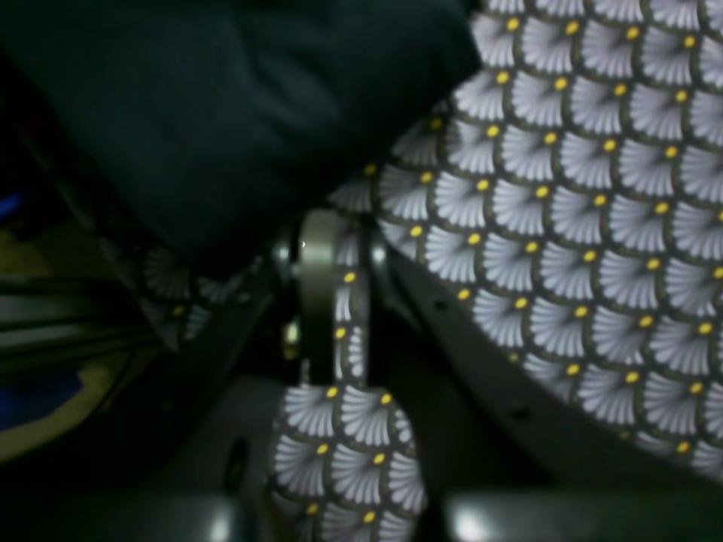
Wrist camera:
### Compute the depth of the cloth located at (614, 226) in camera coordinates.
A: 198 mm
B: 335 mm
A

### I'd like to know the distance between the T-shirt located at (223, 114) and point (279, 126). Report lengths in millimetres.
22 mm.

### I'd like the distance from the camera to the T-shirt located at (223, 114).
A: 43 mm
B: 156 mm
C: 66 mm
D: 102 mm
B

### Measured from the camera, is point (279, 126) farther than point (287, 444)?
A: No
B: Yes
A

### What depth would a depth sensor at the camera report for point (699, 385)?
A: 130 mm
B: 195 mm
B

### Judging from the image, how far is the cloth located at (614, 226) from point (544, 321)?
A: 114 mm
B: 27 mm
C: 55 mm
D: 236 mm
C

### camera to point (544, 321) distance pls
A: 196 mm
B: 408 mm
A

### Can you tell how far point (296, 401) is from the camera?
A: 195 mm
B: 363 mm
A

